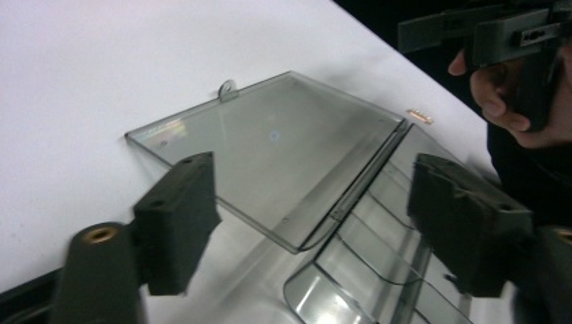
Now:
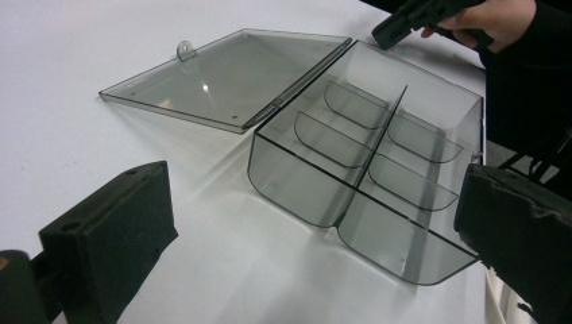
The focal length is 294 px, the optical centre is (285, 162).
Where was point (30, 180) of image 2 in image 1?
[20, 255]
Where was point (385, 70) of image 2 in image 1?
hidden
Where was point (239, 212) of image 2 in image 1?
out of view
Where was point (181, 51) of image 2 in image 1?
[223, 92]
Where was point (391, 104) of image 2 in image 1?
hidden
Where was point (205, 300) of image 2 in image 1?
out of view
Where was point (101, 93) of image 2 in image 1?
[128, 137]
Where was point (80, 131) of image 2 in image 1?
[95, 185]
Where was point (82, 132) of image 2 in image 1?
[98, 188]
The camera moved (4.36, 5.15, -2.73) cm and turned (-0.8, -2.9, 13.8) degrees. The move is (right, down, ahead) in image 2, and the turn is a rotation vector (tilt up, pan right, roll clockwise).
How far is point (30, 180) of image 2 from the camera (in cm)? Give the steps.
In image 1: (20, 255)
Lens distortion: small
Corrected for the turn = (20, 255) rotated by (0.8, 2.9, -13.8) degrees = (74, 303)
Parallax in y = 303 - 180 = 123 px
Pixels from centre = 303 - 162 = 141 px
Depth = (focal length * move down - pixels from centre * move ahead) / parallax = (294 * 5.15 - 141 * (-2.73)) / 123 = (1514.1 - (-384.93)) / 123 = 1899.03 / 123 = 15.4 cm
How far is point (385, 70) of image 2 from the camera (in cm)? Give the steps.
In image 1: hidden, so can't triangulate
Estimated depth ≈ 28.0 cm
